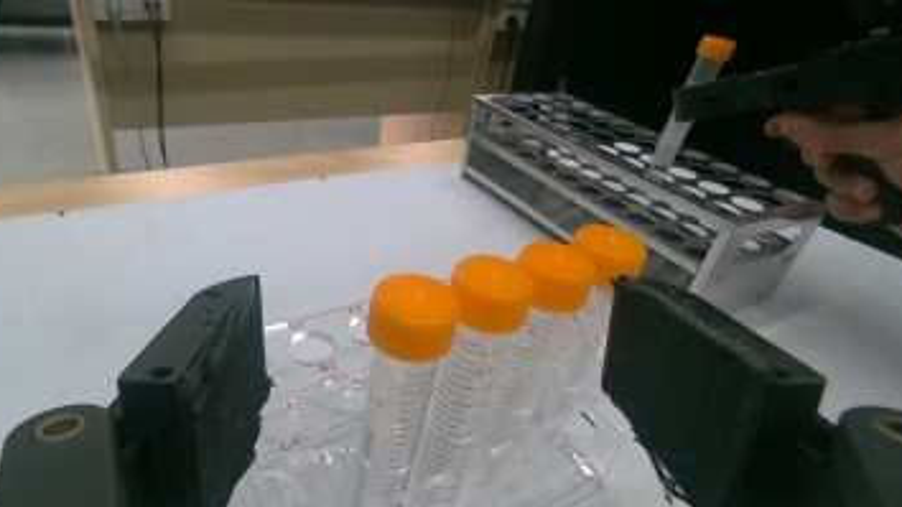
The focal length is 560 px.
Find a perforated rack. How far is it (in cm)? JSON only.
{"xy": [556, 156], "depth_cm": 42.7}
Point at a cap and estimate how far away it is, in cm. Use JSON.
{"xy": [414, 301], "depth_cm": 12.5}
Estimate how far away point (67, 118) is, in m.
2.441
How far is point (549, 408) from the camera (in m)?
0.181
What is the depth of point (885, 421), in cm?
6.2
